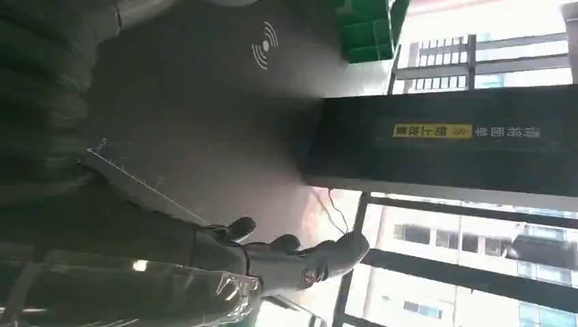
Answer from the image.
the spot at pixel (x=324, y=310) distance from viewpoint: 63.2 centimeters.
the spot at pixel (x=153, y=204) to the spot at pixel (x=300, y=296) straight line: 38.6 centimeters.
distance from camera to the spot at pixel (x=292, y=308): 51.9 centimeters.
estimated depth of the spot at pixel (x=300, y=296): 52.3 centimeters.
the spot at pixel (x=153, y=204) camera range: 21.9 centimeters.
